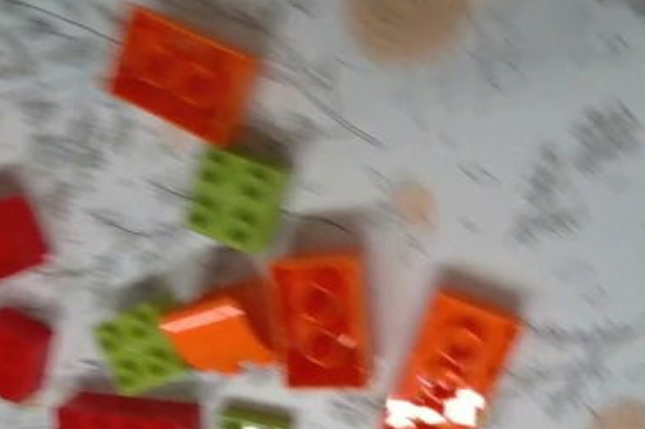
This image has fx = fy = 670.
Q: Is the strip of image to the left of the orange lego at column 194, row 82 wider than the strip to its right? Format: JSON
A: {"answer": "no"}
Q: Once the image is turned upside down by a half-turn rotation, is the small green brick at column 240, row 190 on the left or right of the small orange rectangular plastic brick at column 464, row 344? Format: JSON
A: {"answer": "right"}
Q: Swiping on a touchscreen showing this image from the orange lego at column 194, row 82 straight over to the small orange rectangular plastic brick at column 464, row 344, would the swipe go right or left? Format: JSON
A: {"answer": "right"}
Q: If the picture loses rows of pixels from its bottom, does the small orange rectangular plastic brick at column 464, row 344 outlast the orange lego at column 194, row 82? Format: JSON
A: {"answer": "no"}
